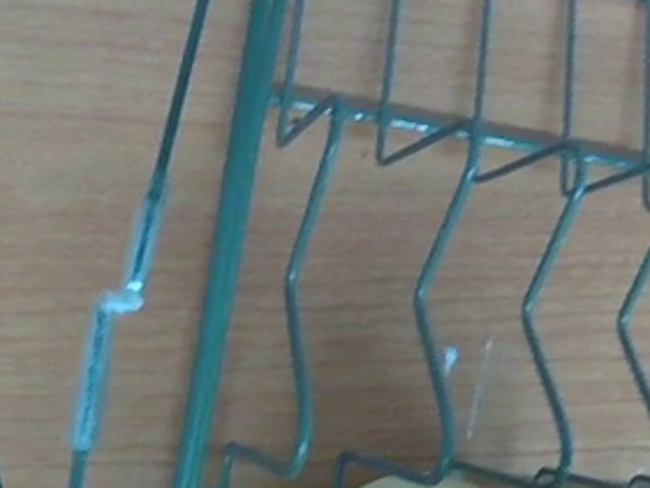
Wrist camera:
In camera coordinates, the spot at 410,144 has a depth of 27.4 cm.
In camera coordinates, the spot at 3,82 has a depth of 25.1 cm.
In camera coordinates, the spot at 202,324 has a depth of 25.8 cm.
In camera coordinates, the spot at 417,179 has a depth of 27.5 cm.
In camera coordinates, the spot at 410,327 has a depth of 27.3 cm.
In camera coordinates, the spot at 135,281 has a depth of 25.4 cm.
